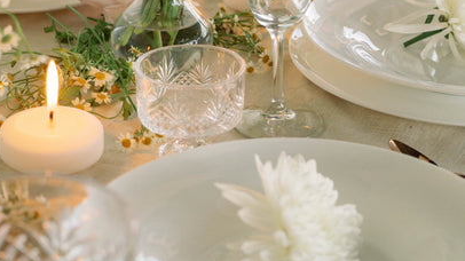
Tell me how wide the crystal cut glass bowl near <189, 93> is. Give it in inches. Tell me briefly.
Best guess: 3.2 in.
